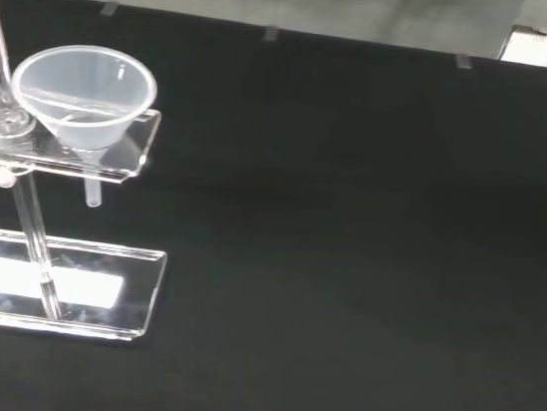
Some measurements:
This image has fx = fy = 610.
3D distance between pixel column 364, row 81 and pixel column 480, row 266 ... 35 centimetres
depth of pixel column 328, row 360 ... 53 centimetres
nearer item, pixel column 9, row 335 vs pixel column 364, row 81 ... pixel column 9, row 335
